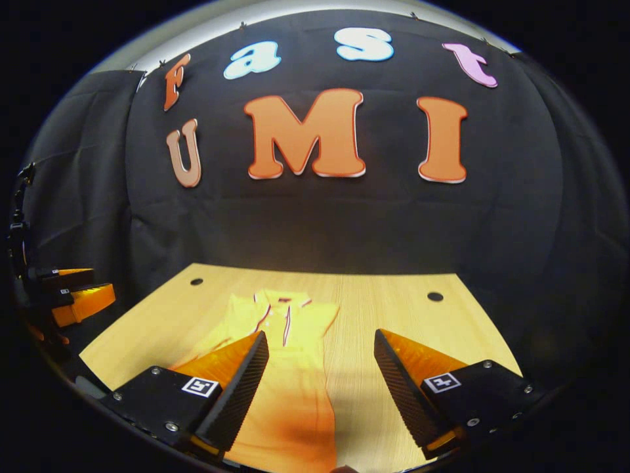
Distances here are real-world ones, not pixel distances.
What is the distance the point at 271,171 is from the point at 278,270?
1.357ft

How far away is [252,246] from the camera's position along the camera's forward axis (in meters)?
0.746

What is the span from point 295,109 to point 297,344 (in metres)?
0.689

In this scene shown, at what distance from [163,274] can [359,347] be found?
0.893 meters

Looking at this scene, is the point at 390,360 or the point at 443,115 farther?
the point at 443,115

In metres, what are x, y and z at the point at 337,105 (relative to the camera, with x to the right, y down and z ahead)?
(0.063, -0.415, 0.478)

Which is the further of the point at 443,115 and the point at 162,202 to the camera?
the point at 162,202

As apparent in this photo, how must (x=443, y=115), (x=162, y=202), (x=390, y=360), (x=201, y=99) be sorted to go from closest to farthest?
(x=390, y=360) < (x=443, y=115) < (x=201, y=99) < (x=162, y=202)

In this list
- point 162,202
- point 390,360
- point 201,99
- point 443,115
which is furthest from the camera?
point 162,202

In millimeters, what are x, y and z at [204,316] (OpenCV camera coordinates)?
(-316, 256, 500)

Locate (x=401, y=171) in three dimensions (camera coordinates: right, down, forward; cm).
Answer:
(24.2, -20.9, 53.0)

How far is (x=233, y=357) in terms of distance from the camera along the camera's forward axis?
0.333 feet

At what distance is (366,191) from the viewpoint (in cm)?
57.9

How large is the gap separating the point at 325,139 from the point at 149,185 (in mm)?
757

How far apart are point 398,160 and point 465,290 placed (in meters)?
0.508

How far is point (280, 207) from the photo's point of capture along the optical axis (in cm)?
65.2

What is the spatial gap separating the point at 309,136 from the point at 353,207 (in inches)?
10.55

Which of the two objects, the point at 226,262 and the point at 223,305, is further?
the point at 226,262

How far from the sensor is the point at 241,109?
52.3cm

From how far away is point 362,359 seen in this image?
35.4 cm

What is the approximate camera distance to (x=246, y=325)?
1.516ft

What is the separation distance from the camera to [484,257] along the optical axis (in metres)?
0.590

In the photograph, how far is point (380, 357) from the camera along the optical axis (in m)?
0.120
